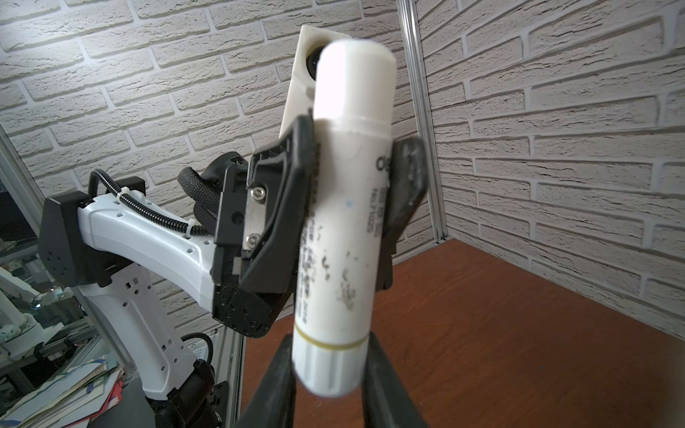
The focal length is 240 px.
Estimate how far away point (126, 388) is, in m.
0.60
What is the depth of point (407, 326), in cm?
53.4
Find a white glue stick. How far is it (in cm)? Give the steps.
Position in the image: (358, 69)
Edges: (327, 396), (360, 40)
Size in the image = √((360 − 327)² + (396 − 40)²) = 358 px
Physical size ≈ 8.9 cm
Distance from the camera = focal length × physical size ÷ size in the image = 240 × 8.9 ÷ 358 = 6.0 cm
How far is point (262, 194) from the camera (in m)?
0.12
